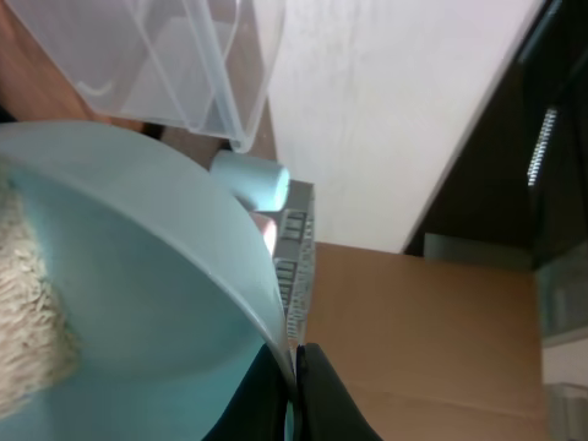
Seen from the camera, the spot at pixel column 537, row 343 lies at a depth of 116 cm.
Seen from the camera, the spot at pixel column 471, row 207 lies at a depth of 124 cm.
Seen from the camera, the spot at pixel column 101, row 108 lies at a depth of 24 cm.
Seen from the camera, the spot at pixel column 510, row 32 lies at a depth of 52 cm.
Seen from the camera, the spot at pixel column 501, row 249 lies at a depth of 129 cm.
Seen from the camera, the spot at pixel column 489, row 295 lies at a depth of 122 cm.
